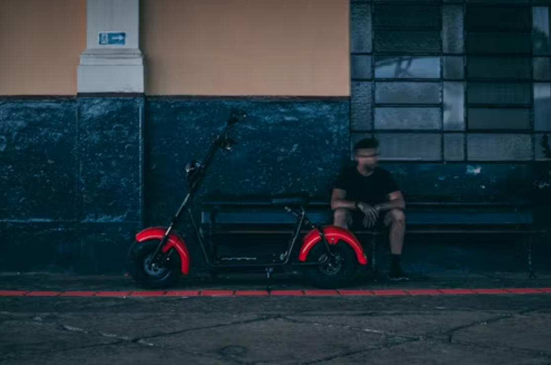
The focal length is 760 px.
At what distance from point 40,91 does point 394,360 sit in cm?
567

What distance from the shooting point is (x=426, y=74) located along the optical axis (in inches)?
351

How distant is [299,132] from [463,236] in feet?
7.02

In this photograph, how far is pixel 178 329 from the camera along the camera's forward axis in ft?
16.9

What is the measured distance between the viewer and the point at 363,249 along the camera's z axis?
817 cm

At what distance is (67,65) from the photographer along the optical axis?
847 centimetres

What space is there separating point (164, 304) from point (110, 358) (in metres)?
2.01

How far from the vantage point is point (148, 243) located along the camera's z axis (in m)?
7.28

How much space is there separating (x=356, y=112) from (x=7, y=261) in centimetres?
424

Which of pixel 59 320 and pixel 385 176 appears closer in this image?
pixel 59 320

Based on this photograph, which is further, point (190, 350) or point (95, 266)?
point (95, 266)

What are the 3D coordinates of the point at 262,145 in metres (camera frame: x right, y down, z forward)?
(-0.14, -0.41, 8.56)

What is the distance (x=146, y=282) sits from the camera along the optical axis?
285 inches

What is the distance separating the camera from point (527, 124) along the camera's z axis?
29.3ft

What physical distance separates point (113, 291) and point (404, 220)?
119 inches

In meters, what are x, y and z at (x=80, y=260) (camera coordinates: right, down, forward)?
(-2.13, 0.85, 8.30)

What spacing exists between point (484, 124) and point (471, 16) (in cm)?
128

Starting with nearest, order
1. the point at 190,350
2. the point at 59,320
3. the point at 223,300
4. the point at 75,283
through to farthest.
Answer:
the point at 190,350, the point at 59,320, the point at 223,300, the point at 75,283

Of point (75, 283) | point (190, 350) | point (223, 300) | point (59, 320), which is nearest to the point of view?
point (190, 350)

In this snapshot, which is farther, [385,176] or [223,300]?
[385,176]

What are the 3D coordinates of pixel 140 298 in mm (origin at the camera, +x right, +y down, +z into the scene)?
(-1175, 1011, 6629)

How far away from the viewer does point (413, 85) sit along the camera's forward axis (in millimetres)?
8914

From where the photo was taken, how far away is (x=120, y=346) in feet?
15.1
